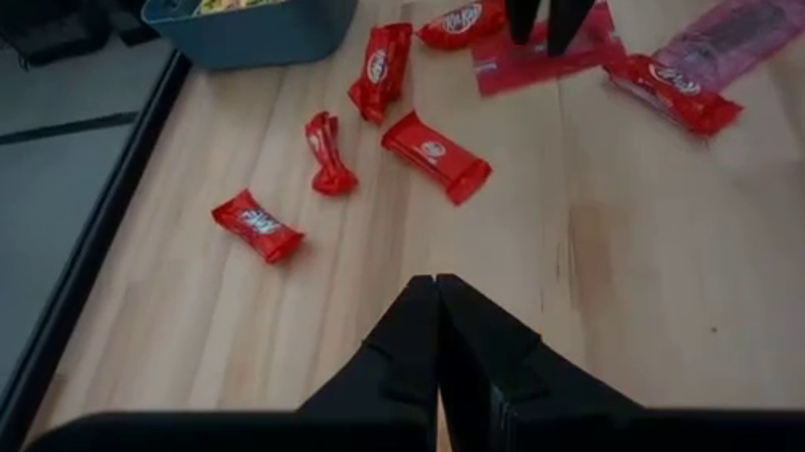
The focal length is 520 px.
If the items were numbered upward starting from the bottom of the picture, which of the red candy packet @ (374, 91) or the pink packet @ (765, 15) gets the larger number?
the pink packet
Which word wrongly describes where the red candy packet @ (374, 91) is relative to the pink packet @ (765, 15), right or left?
right
To stop the red candy packet @ (374, 91) from being pushed sideways into the pink packet @ (765, 15), which side of the red candy packet @ (374, 91) should a stopper go on, right or left, as the camera sees it?
right
